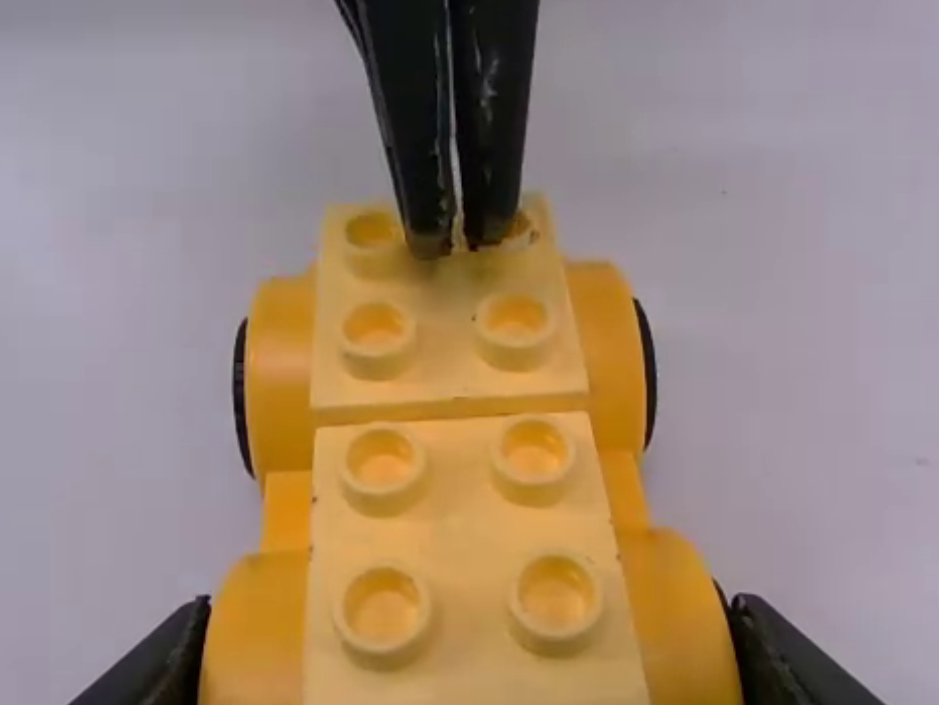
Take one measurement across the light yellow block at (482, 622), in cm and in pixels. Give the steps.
Real size ≈ 3.3 cm
Edges: (307, 622), (631, 622)
Size in pixels = 631 - 307 = 324 px
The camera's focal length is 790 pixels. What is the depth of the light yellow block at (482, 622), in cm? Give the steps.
Depth = focal length · real size / size in pixels = 790 · 3.3 / 324 = 8.0 cm
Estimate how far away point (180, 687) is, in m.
0.076
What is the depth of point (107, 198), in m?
0.180
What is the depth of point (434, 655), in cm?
7.8
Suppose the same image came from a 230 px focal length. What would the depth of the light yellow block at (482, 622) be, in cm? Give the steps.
Depth = focal length · real size / size in pixels = 230 · 3.3 / 324 = 2.3 cm
